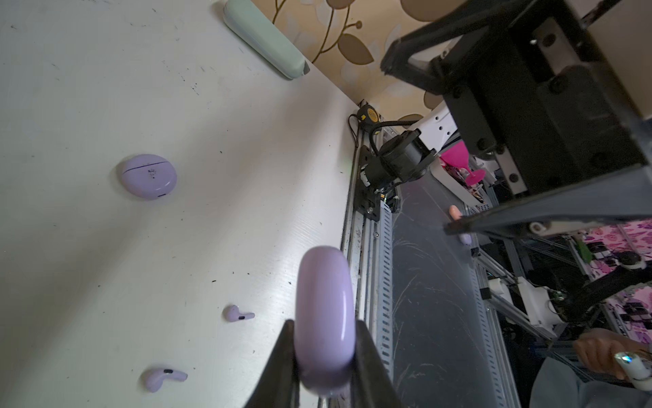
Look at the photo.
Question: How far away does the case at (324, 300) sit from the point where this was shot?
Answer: ~0.076 metres

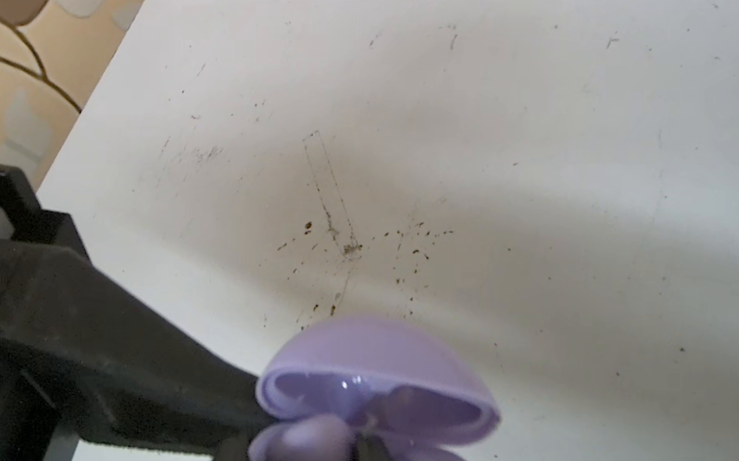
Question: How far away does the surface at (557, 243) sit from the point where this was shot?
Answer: ~0.244 metres

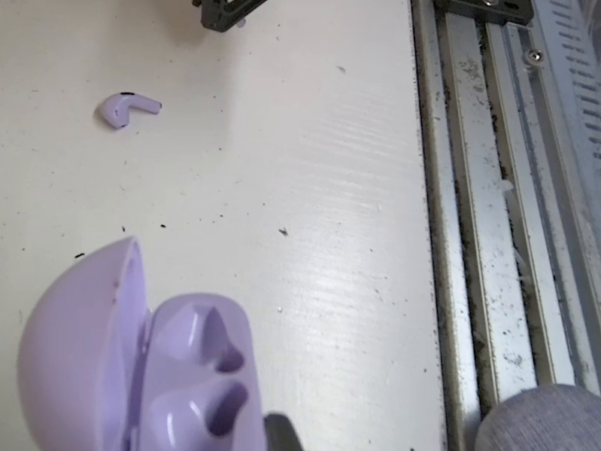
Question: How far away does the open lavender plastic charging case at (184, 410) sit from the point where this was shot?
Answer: ~0.084 metres

